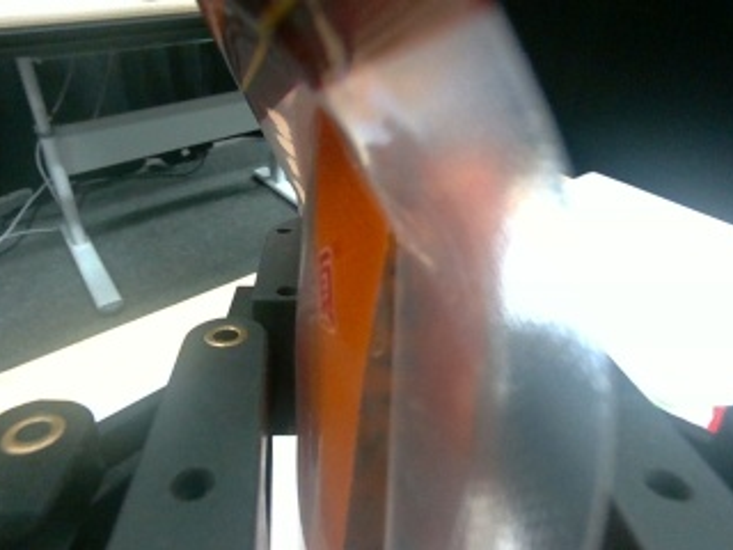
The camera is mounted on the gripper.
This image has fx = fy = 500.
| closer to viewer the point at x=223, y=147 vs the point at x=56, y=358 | the point at x=56, y=358 |
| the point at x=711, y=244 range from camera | 20.3 inches |
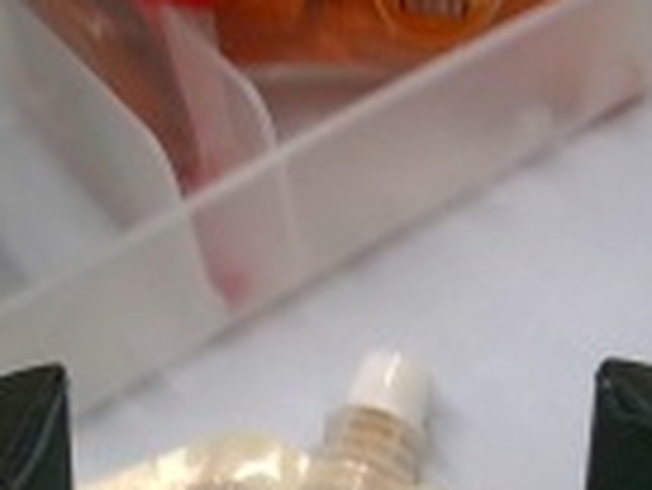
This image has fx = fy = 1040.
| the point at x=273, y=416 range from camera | 9.4 inches |
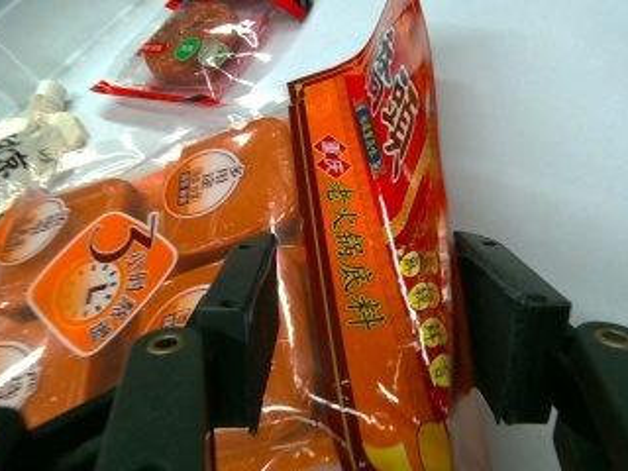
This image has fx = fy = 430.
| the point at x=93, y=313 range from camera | 6.2 inches |
